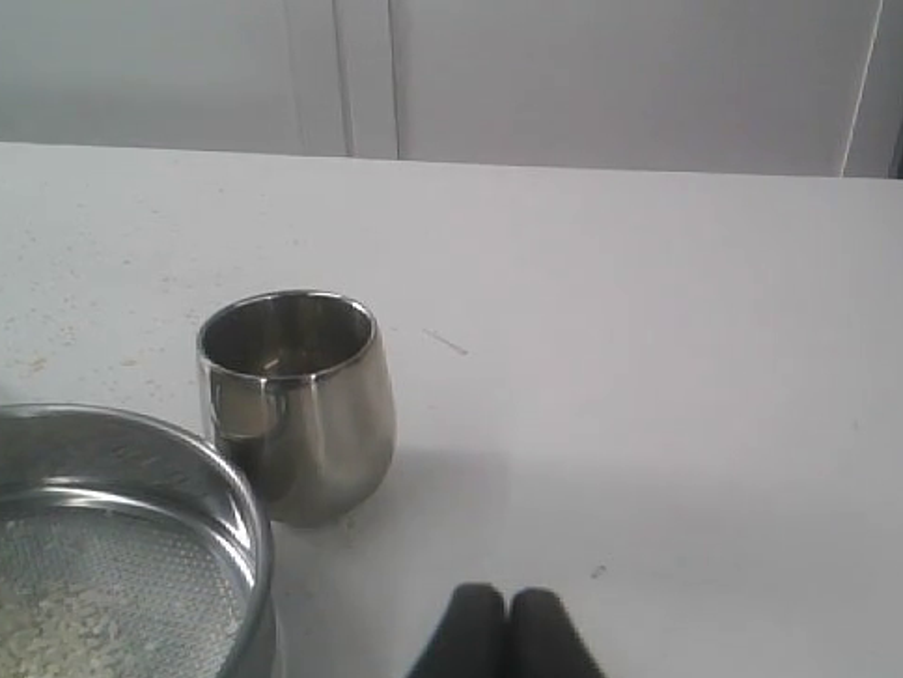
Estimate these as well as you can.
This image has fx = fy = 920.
What distance separates the sieve at (x=92, y=550) from the cup at (x=295, y=393), in centimetres?
Answer: 12.1 centimeters
width of the cup, in centimetres?
Answer: 7.5 centimeters
What's the distance from my viewpoint to the cup, in centimetres?
Answer: 34.2 centimeters
